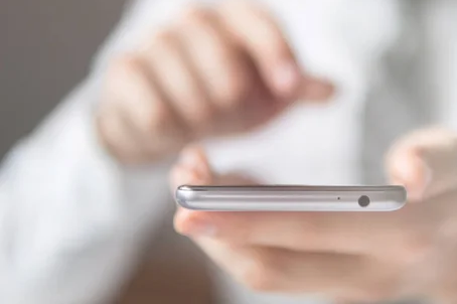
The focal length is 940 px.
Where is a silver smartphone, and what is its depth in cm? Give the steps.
Position in the image: (290, 197)
Edges: (177, 197), (405, 197)
Size in the image = 405 − 177 = 228 px
True size ≈ 7.4 cm
Depth = focal length × true size / size in the image = 940 × 7.4 / 228 = 30.5 cm
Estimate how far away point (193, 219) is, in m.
0.310
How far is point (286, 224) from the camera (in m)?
0.322
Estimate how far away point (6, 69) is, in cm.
45.2
